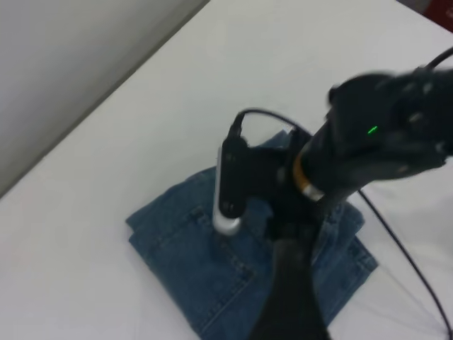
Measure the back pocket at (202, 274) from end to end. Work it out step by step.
Real size ≈ 11.5 cm
Edges: (169, 232), (226, 304)
Size in the image = sqrt((226 - 169)^2 + (304 - 232)^2) = 92 px
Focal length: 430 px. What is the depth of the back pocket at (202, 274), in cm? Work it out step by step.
Distance = focal length * real size / size in the image = 430 * 11.5 / 92 = 53.8 cm
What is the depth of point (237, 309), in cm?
52.6
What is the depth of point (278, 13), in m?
0.771
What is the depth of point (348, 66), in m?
0.732
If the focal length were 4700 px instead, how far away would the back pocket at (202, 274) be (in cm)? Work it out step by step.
Distance = focal length * real size / size in the image = 4700 * 11.5 / 92 = 587.5 cm
